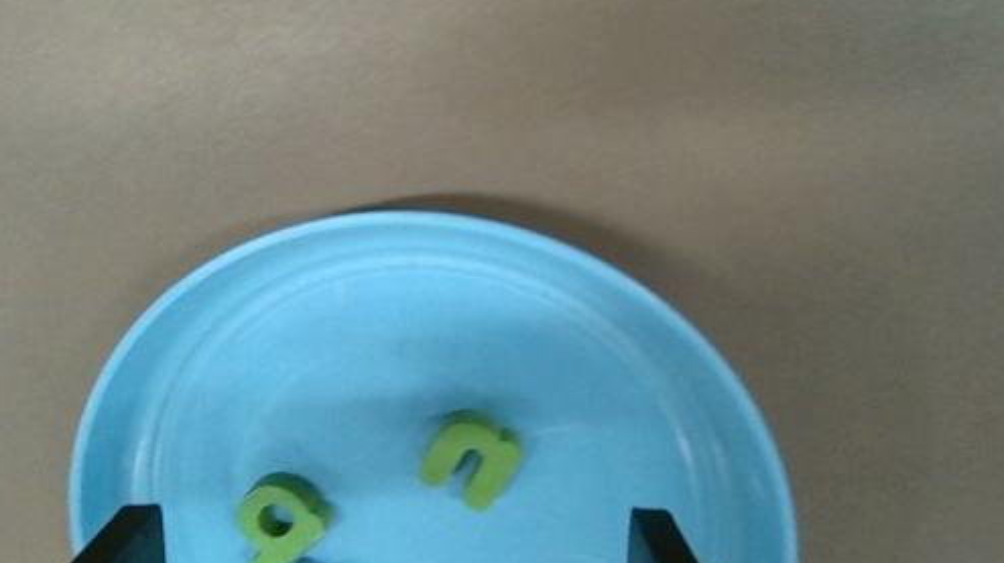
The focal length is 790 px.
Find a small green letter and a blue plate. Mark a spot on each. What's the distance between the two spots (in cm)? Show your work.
Small green letter: at (283, 535), depth ~ 23.4 cm
Blue plate: at (314, 352), depth ~ 22.6 cm
Difference in the image plane ~ 5.7 cm
Depth difference = 23.4 - 22.6 = 0.8 cm
Distance = sqrt(difference in the image plane**2 + depth difference**2) = sqrt(5.7**2 + 0.8**2) = 5.8 cm
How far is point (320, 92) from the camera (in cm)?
21.2
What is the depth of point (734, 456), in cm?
20.6
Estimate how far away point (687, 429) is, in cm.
21.5
